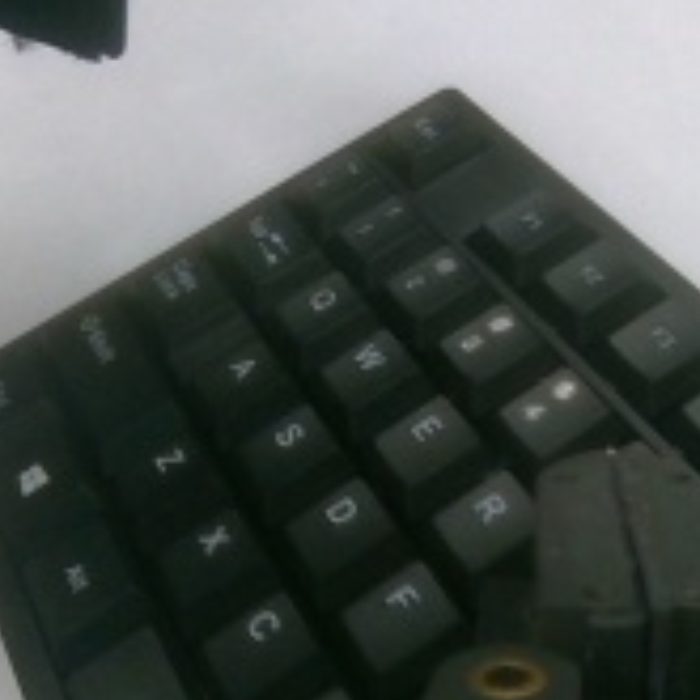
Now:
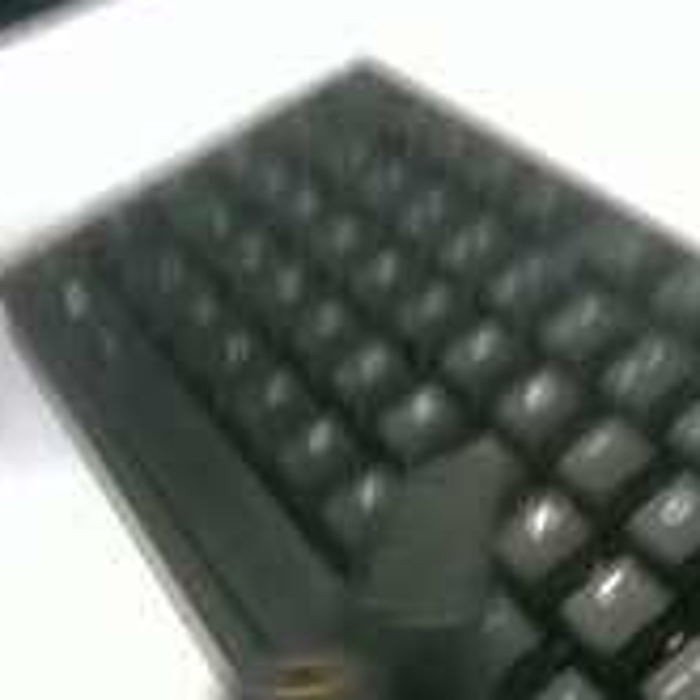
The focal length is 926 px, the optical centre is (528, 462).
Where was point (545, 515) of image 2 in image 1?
out of view
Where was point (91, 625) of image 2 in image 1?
out of view
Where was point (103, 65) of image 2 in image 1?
hidden
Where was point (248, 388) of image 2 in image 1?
out of view
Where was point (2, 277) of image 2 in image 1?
out of view
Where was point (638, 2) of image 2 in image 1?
out of view
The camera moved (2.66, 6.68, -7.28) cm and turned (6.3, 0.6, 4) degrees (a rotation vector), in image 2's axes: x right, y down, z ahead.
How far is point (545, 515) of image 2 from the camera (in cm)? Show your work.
Match in image 1: out of view, so can't triangulate
Depth ≈ 16.2 cm
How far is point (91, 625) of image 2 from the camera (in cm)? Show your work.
Match in image 1: out of view, so can't triangulate
Depth ≈ 18.8 cm
